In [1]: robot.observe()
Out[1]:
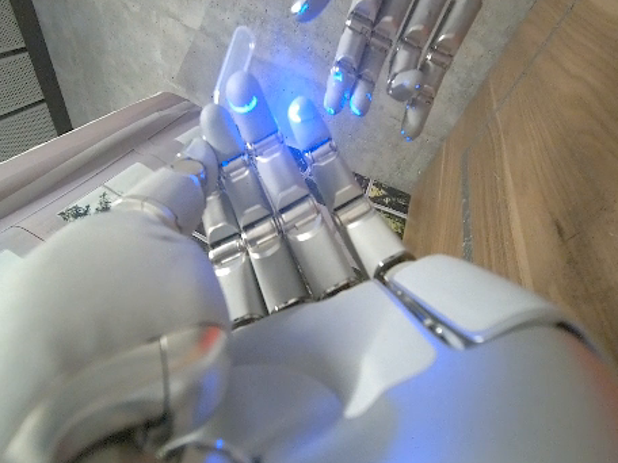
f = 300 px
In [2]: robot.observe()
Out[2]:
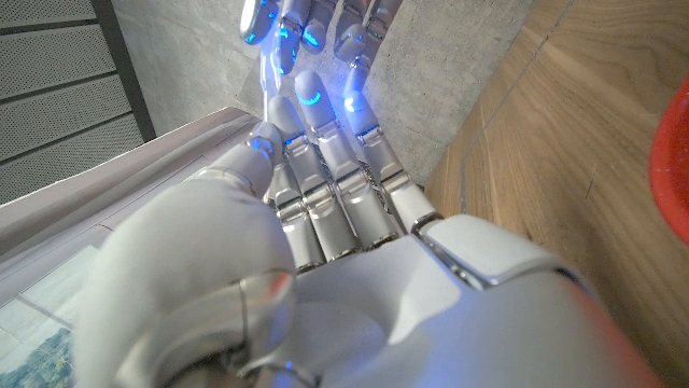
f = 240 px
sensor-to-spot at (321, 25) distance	17 cm
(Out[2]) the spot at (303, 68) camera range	90 cm
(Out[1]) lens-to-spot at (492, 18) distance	70 cm
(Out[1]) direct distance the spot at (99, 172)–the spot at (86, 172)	3 cm
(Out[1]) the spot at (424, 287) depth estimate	8 cm
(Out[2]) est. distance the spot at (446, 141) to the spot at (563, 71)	50 cm
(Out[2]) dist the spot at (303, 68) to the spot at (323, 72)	8 cm
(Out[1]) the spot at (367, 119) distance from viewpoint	91 cm
